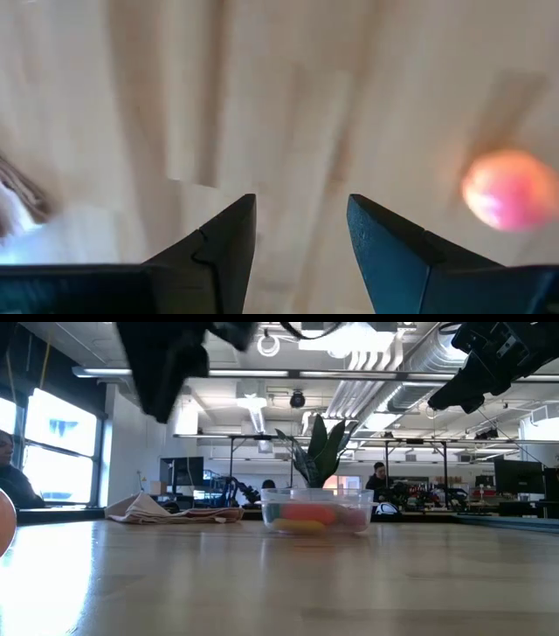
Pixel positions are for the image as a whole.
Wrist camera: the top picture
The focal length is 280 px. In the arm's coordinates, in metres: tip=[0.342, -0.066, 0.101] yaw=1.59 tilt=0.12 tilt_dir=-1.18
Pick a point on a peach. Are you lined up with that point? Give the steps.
Peach: at (502, 189)
Where the gripper would land: (313, 119)
Gap right in the picture ≈ 0.127 m
Gap up in the picture ≈ -0.031 m
Picture right, in the arm's axes = (cos(yaw), sin(yaw)) = (cos(1.59), sin(1.59)) = (-0.019, 1.000)
Picture up, in the arm's axes = (-sin(yaw), cos(yaw)) = (-1.000, -0.019)
Move = gap right · picture right + gap up · picture up = 0.127 · (-0.019, 1.000) + (-0.031) · (-1.000, -0.019) = (0.029, 0.128) m
Goal = tip + move = (0.342, -0.066) + (0.029, 0.128) = (0.371, 0.062) m
Length of the move = √(0.029² + 0.128²) = 0.131 m
Lined up (within 0.02 m)? 0.131 ≥ 0.02, so no
